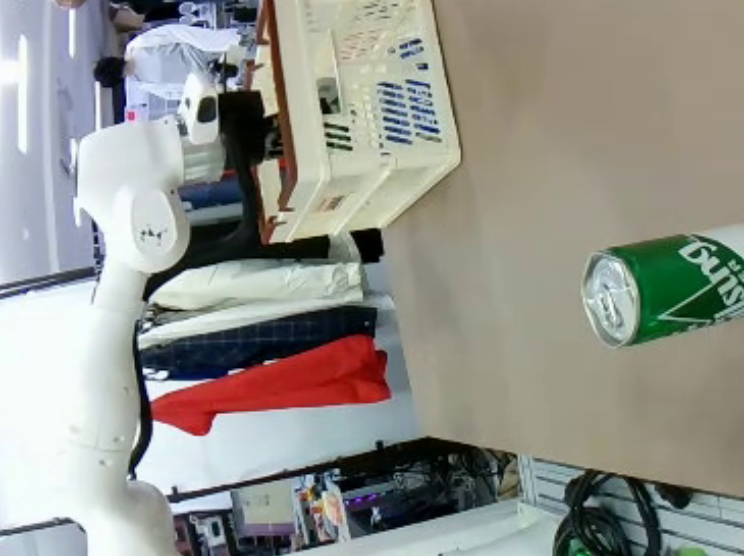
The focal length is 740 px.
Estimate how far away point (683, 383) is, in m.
0.543
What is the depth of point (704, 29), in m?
0.436
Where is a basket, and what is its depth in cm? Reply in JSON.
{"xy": [347, 64], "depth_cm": 80.1}
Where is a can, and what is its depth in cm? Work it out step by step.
Pixel: (655, 288)
Edges: (692, 236), (709, 324)
Apparent size = √((709 - 692)² + (324 - 236)²) = 90 px
Actual size ≈ 4.6 cm
Depth = focal length · actual size / apparent size = 740 · 4.6 / 90 = 37.8 cm
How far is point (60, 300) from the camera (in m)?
2.607
